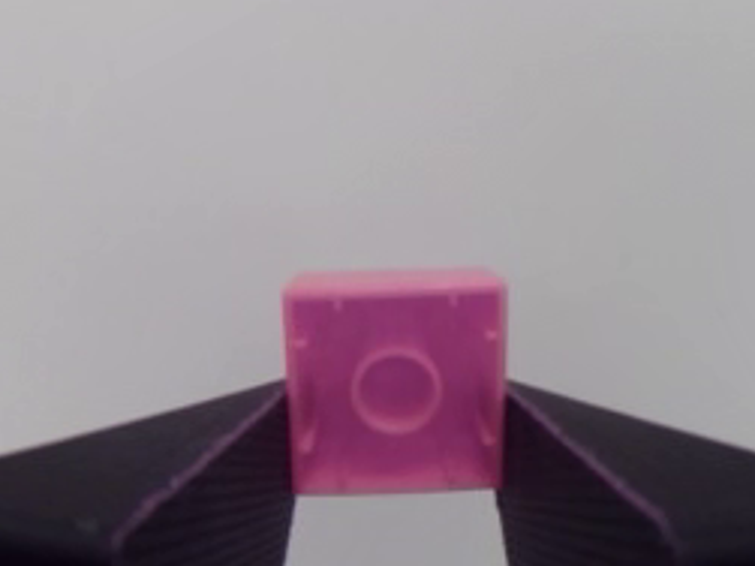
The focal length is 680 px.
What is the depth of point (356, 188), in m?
0.152
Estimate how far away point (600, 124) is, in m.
0.151
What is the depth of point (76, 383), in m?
0.152
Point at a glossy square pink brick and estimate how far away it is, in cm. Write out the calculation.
Location: (398, 377)
Edges: (288, 385), (504, 381)
Apparent size = √((504 − 288)² + (385 − 381)²) = 216 px
True size ≈ 3.1 cm
Depth = focal length × true size ÷ apparent size = 680 × 3.1 ÷ 216 = 9.8 cm
